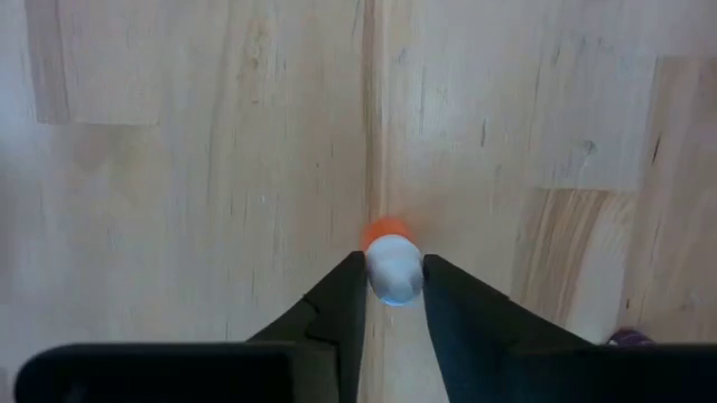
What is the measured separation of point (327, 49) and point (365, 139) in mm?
34

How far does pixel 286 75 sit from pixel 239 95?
0.018 metres

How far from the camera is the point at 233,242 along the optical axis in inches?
5.41

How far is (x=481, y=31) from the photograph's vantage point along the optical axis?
126 mm

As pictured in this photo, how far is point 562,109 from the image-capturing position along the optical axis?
5.11 inches

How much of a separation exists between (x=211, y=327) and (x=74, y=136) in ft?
0.287

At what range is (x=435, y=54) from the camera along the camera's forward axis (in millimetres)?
127

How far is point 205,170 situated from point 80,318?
0.080 metres

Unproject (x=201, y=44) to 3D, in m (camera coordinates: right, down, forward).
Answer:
(-0.057, -0.057, 0.127)

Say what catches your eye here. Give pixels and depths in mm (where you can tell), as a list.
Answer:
- tiny bottle (391, 274): 99 mm
- orange cap (383, 230)

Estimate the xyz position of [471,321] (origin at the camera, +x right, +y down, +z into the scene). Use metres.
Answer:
(0.021, 0.023, 0.071)

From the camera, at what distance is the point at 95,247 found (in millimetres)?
138

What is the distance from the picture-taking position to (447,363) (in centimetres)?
8.5

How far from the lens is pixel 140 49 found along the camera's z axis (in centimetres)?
12.7

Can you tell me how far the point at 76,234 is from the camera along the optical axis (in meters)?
0.137
